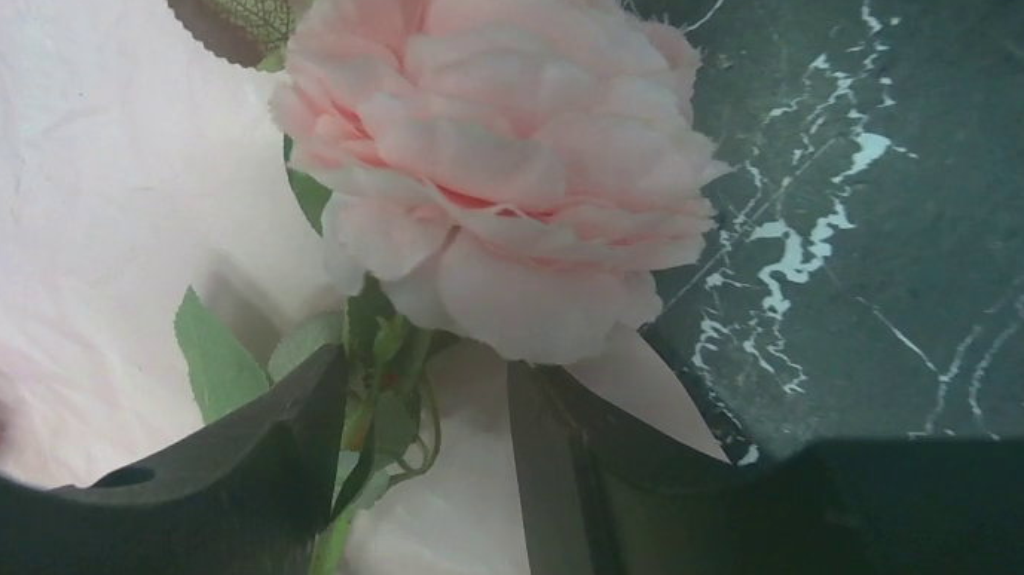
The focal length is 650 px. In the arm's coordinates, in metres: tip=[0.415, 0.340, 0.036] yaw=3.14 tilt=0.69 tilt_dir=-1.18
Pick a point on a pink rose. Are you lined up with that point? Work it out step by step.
Pink rose: pixel (503, 195)
Going straight down, the gripper lands at: (427, 356)
Offset right in the picture ~ 0.024 m
Offset up in the picture ~ 0.043 m
Picture right, in the arm's axes = (cos(yaw), sin(yaw)) = (cos(3.14), sin(3.14)) = (-1.000, 0.002)
Picture up, in the arm's axes = (-sin(yaw), cos(yaw)) = (-0.002, -1.000)
Move = offset right * picture right + offset up * picture up = 0.024 * (-1.000, 0.002) + 0.043 * (-0.002, -1.000) = (-0.024, -0.043) m
Goal = tip + move = (0.415, 0.340) + (-0.024, -0.043) = (0.391, 0.297) m
Length of the move = sqrt((-0.024)**2 + (-0.043)**2) = 0.049 m
Lined up (within 0.02 m)? 0.049 >= 0.02, so no
